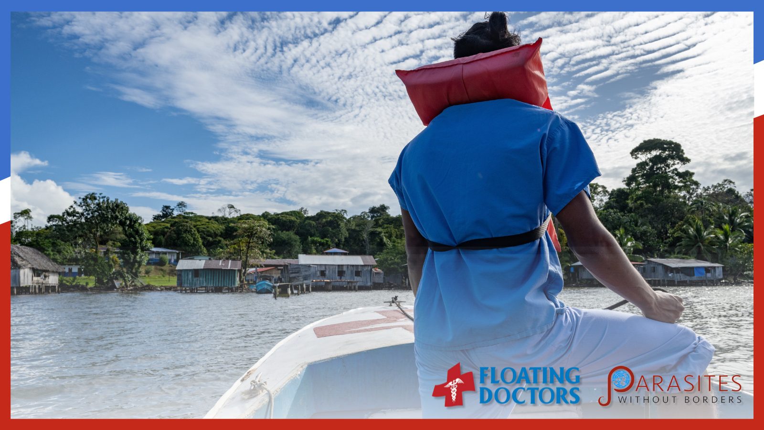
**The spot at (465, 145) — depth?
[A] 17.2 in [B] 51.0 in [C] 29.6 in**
[B]

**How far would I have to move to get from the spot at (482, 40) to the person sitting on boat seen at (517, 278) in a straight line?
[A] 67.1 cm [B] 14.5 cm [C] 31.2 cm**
[A]

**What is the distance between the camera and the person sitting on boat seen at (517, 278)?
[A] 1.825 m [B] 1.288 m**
[B]

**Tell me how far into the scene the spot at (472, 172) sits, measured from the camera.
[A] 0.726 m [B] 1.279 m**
[B]

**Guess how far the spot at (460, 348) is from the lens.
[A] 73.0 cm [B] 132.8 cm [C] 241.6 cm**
[B]

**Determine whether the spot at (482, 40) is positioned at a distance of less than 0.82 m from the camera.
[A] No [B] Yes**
[A]

